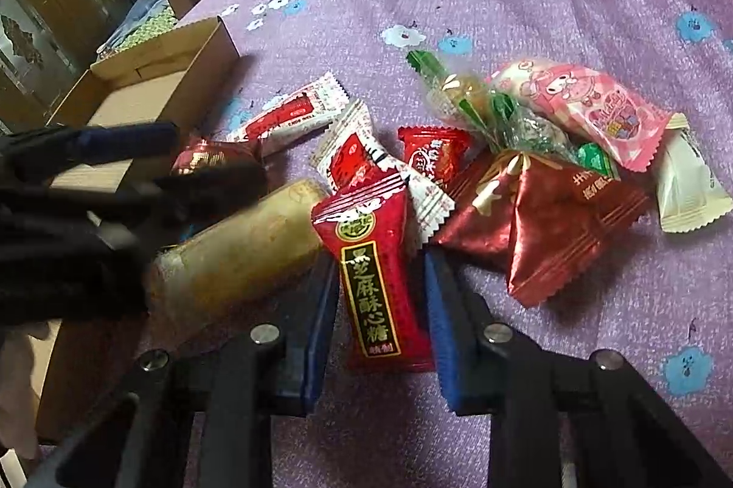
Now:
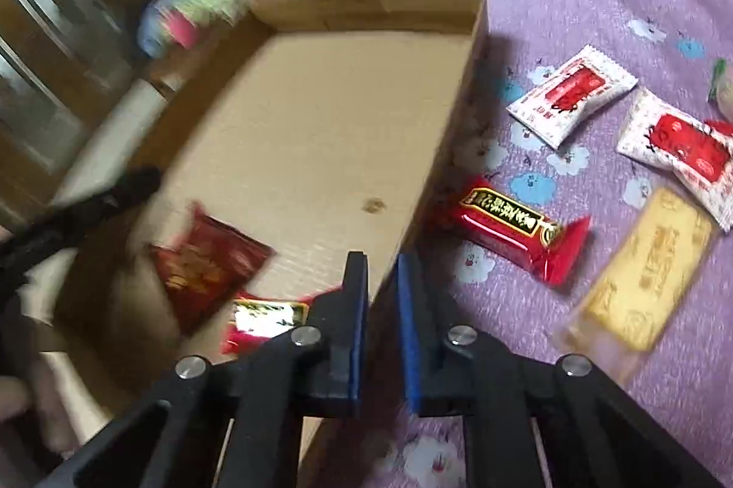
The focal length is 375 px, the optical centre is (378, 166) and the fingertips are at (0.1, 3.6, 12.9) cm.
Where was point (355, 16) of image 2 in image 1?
[156, 64]
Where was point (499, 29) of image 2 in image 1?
[266, 63]
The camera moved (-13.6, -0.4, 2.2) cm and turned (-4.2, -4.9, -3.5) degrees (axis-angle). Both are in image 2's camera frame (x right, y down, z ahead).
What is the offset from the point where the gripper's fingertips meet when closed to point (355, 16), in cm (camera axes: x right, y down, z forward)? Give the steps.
Same point in image 1: (156, 64)
Lens distortion: too large to triangulate
Depth ≈ 26.7 cm
Right of the camera ≈ -1.7 cm
Down from the camera ≈ -11.4 cm
Offset = (right, down, depth) − fingertips = (-1.7, -11.4, 26.7) − (0.1, 3.6, 12.9) = (-1.8, -15.0, 13.8) cm
Would the fingertips close on that exact spot? no
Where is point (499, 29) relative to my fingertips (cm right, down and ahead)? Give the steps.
Same point in image 1: (266, 63)
Lens distortion: too large to triangulate
Depth ≈ 23.2 cm
Right of the camera ≈ 8.2 cm
Down from the camera ≈ -9.3 cm
Offset = (right, down, depth) − fingertips = (8.2, -9.3, 23.2) − (0.1, 3.6, 12.9) = (8.1, -12.9, 10.3) cm
Would the fingertips close on that exact spot? no
